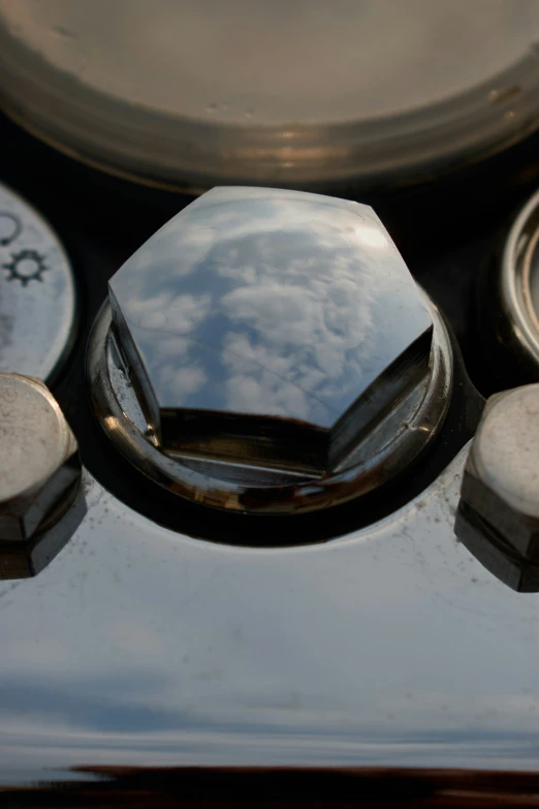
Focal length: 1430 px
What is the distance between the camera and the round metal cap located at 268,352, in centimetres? 15.1 cm
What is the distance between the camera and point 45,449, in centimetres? 15.5 cm
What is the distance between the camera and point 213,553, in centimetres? 16.0 cm
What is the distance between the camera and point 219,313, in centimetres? 15.4 cm
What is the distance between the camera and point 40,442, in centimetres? 15.5 cm
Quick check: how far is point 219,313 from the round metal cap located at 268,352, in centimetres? 0.7 cm
